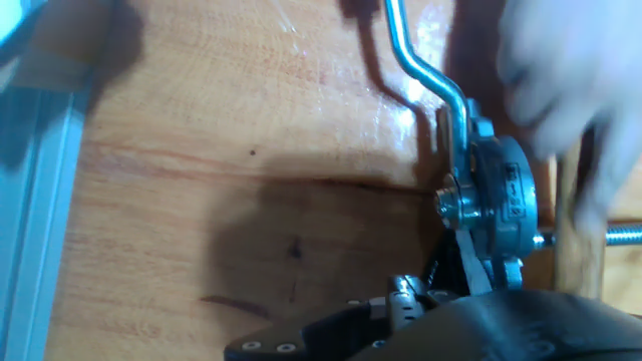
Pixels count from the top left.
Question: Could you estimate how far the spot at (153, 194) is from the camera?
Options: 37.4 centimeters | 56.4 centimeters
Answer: 37.4 centimeters

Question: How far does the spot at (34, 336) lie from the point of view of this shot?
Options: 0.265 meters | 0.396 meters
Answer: 0.396 meters

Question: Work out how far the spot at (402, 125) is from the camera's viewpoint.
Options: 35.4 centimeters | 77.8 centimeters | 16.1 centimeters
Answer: 35.4 centimeters

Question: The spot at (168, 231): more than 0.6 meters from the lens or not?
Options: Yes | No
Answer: No

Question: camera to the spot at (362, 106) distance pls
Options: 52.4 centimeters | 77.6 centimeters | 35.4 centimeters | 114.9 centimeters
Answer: 35.4 centimeters

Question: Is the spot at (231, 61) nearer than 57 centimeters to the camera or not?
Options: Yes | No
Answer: Yes

